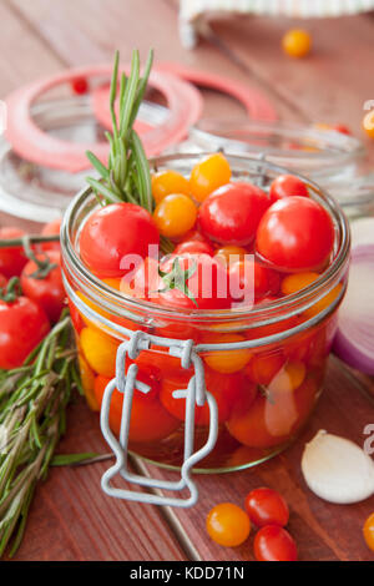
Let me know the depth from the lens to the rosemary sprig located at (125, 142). 14.9 in.
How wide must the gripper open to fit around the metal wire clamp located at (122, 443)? 1.5 in.
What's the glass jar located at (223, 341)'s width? 4.6 in.
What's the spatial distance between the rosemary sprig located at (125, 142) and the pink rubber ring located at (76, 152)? 6.1 in.
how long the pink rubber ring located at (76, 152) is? 4.2 in.
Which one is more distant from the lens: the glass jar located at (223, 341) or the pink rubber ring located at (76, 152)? The pink rubber ring.
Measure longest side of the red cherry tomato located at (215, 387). 1.3 in.
